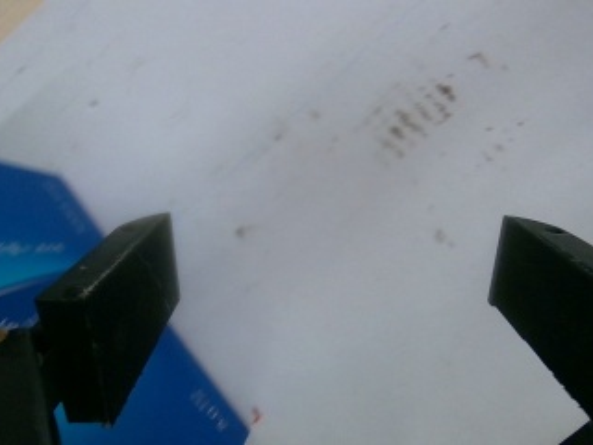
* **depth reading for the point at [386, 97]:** 29.3 cm
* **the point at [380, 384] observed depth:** 28.9 cm
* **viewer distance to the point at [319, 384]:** 29.3 cm
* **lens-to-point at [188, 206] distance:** 30.6 cm
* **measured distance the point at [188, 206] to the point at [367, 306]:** 15.3 cm
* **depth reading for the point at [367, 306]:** 29.1 cm
